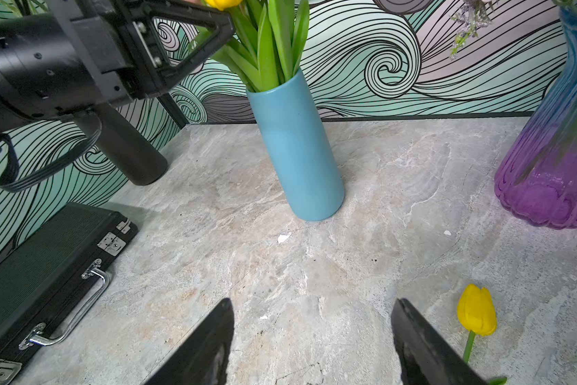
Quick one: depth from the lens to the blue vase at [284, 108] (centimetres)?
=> 26.5
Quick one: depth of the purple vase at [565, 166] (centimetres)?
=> 24.2
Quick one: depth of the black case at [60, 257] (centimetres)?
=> 41.3
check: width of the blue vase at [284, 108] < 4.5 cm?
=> No
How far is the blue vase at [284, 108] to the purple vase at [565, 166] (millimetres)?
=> 306
